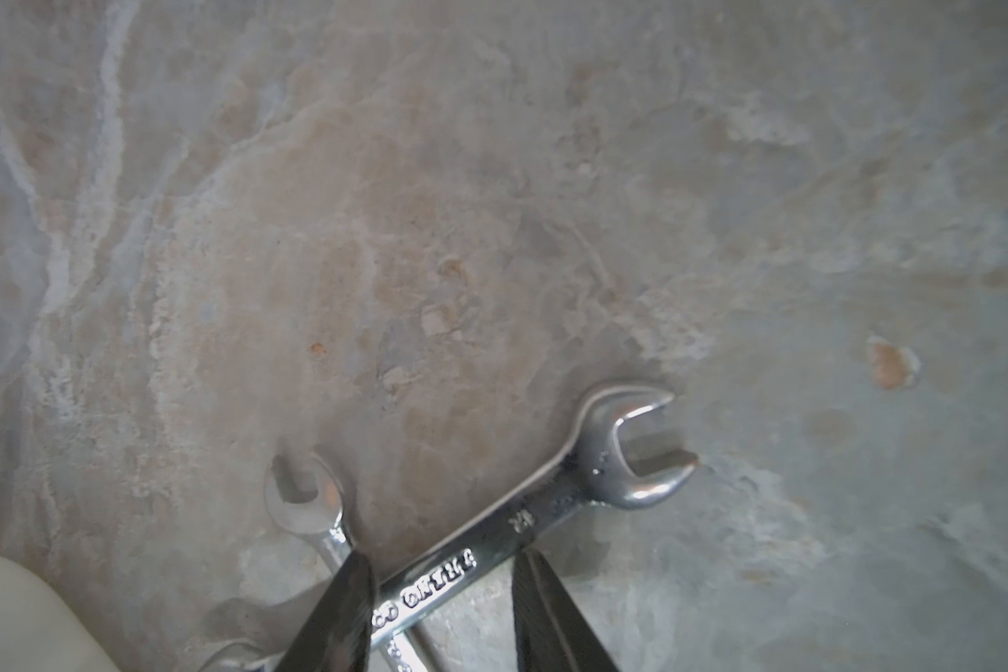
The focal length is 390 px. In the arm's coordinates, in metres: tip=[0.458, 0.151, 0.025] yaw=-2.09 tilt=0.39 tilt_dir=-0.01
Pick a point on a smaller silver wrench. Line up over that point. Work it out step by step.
Smaller silver wrench: pixel (325, 521)
Where the gripper would land: (449, 559)
Gap right in the image ≈ -0.035 m
Gap up in the image ≈ 0.002 m
Image right, in the arm's axes = (cos(yaw), sin(yaw)) = (cos(-2.09), sin(-2.09)) = (-0.496, -0.868)
Image up, in the arm's axes = (-sin(yaw), cos(yaw)) = (0.868, -0.496)
Move = gap right * image right + gap up * image up = -0.035 * (-0.496, -0.868) + 0.002 * (0.868, -0.496) = (0.019, 0.029) m
Target = tip + move = (0.458, 0.151) + (0.019, 0.029) = (0.477, 0.180) m
Length of the move = sqrt(0.019^2 + 0.029^2) = 0.035 m
Lined up to begin with (within 0.02 m)? 0.035 >= 0.02, so no
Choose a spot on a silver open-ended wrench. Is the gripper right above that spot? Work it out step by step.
Silver open-ended wrench: pixel (530, 521)
Where the gripper would land: (449, 559)
Gap right in the image ≈ 0.020 m
Gap up in the image ≈ 0.010 m
Image right, in the arm's axes = (cos(yaw), sin(yaw)) = (cos(-2.09), sin(-2.09)) = (-0.496, -0.868)
Image up, in the arm's axes = (-sin(yaw), cos(yaw)) = (0.868, -0.496)
Move = gap right * image right + gap up * image up = 0.020 * (-0.496, -0.868) + 0.010 * (0.868, -0.496) = (-0.001, -0.022) m
Target = tip + move = (0.458, 0.151) + (-0.001, -0.022) = (0.457, 0.129) m
Length of the move = sqrt((-0.001)^2 + (-0.022)^2) = 0.022 m
Lined up (within 0.02 m)? 0.022 >= 0.02, so no
